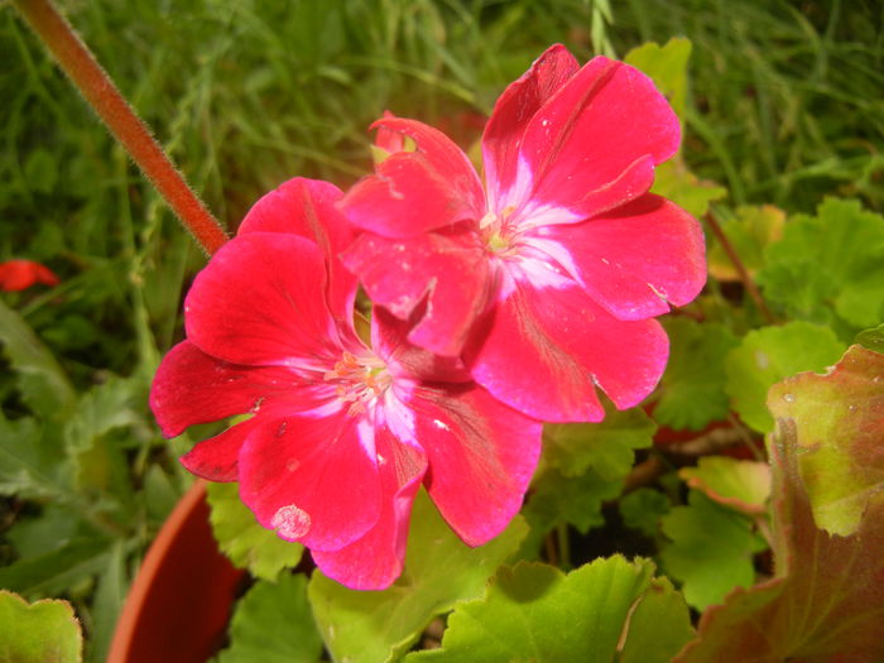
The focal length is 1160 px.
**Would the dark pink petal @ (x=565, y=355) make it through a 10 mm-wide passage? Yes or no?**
No.

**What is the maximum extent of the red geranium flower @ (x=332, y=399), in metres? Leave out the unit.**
0.046

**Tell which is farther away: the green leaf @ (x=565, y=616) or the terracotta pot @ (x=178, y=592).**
terracotta pot

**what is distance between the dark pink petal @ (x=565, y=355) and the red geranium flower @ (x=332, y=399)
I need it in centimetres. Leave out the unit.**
3.2

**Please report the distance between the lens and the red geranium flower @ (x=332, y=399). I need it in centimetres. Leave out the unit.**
15.0

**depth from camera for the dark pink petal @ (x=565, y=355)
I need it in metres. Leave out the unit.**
0.137

